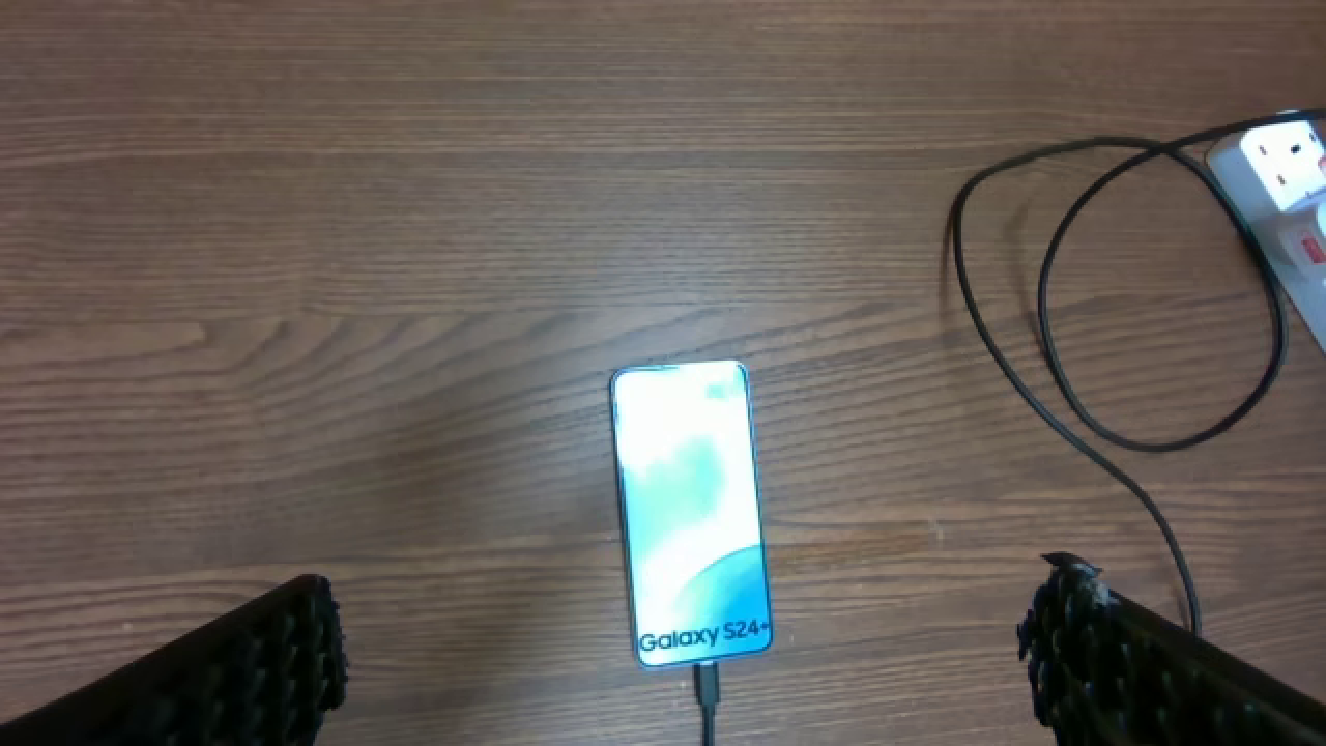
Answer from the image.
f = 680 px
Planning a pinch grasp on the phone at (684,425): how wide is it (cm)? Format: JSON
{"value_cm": 7.6}
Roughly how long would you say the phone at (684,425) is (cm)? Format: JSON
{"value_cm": 15.8}
